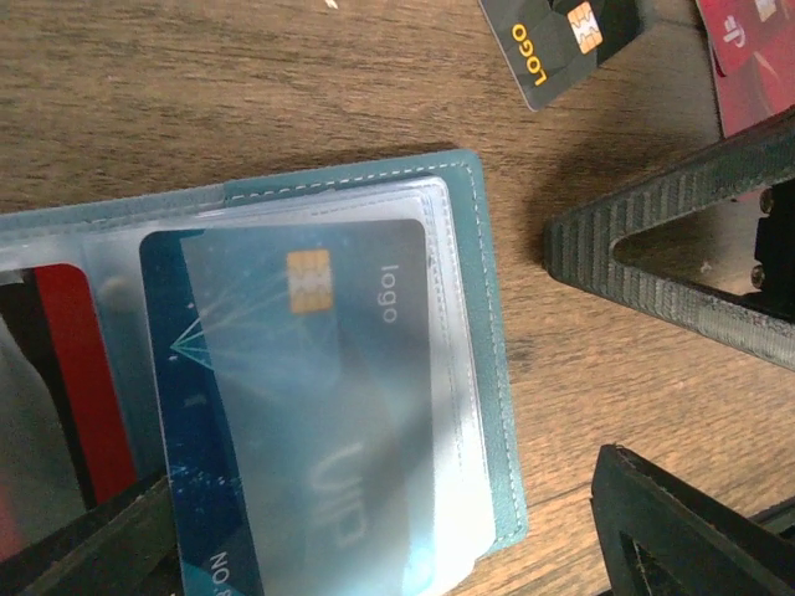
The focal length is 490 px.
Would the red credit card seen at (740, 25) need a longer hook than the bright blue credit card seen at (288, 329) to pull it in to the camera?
yes
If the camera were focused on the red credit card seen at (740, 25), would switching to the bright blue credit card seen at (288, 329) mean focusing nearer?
yes
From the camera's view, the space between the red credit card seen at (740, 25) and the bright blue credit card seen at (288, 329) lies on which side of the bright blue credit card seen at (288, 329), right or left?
right
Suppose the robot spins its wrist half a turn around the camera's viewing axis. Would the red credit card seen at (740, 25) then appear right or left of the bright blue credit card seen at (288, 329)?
left
